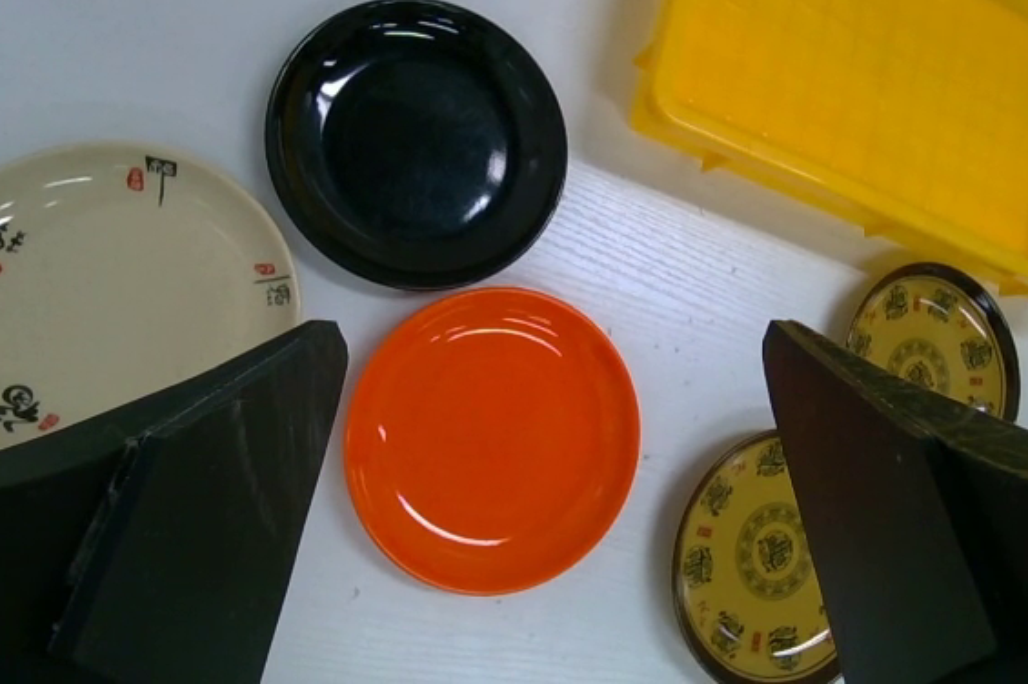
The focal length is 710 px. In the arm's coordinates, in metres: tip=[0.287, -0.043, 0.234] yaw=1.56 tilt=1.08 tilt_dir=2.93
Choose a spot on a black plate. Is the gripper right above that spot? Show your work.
Black plate: pixel (417, 151)
Spot straight below the gripper: (415, 355)
Offset right in the picture ≈ -0.001 m
Offset up in the picture ≈ 0.103 m
Picture right, in the arm's axes = (cos(yaw), sin(yaw)) = (cos(1.56), sin(1.56)) = (0.011, 1.000)
Picture up, in the arm's axes = (-sin(yaw), cos(yaw)) = (-1.000, 0.011)
Move = offset right × picture right + offset up × picture up = -0.001 × (0.011, 1.000) + 0.103 × (-1.000, 0.011) = (-0.103, 0.000) m
Goal = tip + move = (0.287, -0.043) + (-0.103, 0.000) = (0.184, -0.043) m
Length of the move = √((-0.103)² + 0.000²) = 0.103 m
Lined up (within 0.02 m)? 0.103 ≥ 0.02, so no
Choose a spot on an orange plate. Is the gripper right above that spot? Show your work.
Orange plate: pixel (493, 419)
Spot straight below the gripper: (415, 355)
Offset right in the picture ≈ 0.042 m
Offset up in the picture ≈ -0.033 m
Picture right, in the arm's axes = (cos(yaw), sin(yaw)) = (cos(1.56), sin(1.56)) = (0.011, 1.000)
Picture up, in the arm's axes = (-sin(yaw), cos(yaw)) = (-1.000, 0.011)
Move = offset right × picture right + offset up × picture up = 0.042 × (0.011, 1.000) + (-0.033) × (-1.000, 0.011) = (0.033, 0.042) m
Goal = tip + move = (0.287, -0.043) + (0.033, 0.042) = (0.320, -0.001) m
Length of the move = √(0.033² + 0.042²) = 0.053 m
Lined up (within 0.02 m)? 0.053 ≥ 0.02, so no
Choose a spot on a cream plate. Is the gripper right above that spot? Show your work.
Cream plate: pixel (142, 270)
Spot straight below the gripper: (415, 355)
Offset right in the picture ≈ -0.121 m
Offset up in the picture ≈ 0.039 m
Picture right, in the arm's axes = (cos(yaw), sin(yaw)) = (cos(1.56), sin(1.56)) = (0.011, 1.000)
Picture up, in the arm's axes = (-sin(yaw), cos(yaw)) = (-1.000, 0.011)
Move = offset right × picture right + offset up × picture up = -0.121 × (0.011, 1.000) + 0.039 × (-1.000, 0.011) = (-0.040, -0.121) m
Goal = tip + move = (0.287, -0.043) + (-0.040, -0.121) = (0.247, -0.164) m
Length of the move = √((-0.040)² + (-0.121)²) = 0.127 m
Lined up (within 0.02 m)? 0.127 ≥ 0.02, so no
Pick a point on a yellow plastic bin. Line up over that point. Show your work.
Yellow plastic bin: pixel (886, 42)
Spot straight below the gripper: (415, 355)
Offset right in the picture ≈ 0.317 m
Offset up in the picture ≈ 0.212 m
Picture right, in the arm's axes = (cos(yaw), sin(yaw)) = (cos(1.56), sin(1.56)) = (0.011, 1.000)
Picture up, in the arm's axes = (-sin(yaw), cos(yaw)) = (-1.000, 0.011)
Move = offset right × picture right + offset up × picture up = 0.317 × (0.011, 1.000) + 0.212 × (-1.000, 0.011) = (-0.209, 0.319) m
Goal = tip + move = (0.287, -0.043) + (-0.209, 0.319) = (0.078, 0.276) m
Length of the move = √((-0.209)² + 0.319²) = 0.381 m
Lined up already (within 0.02 m)? 0.381 ≥ 0.02, so no
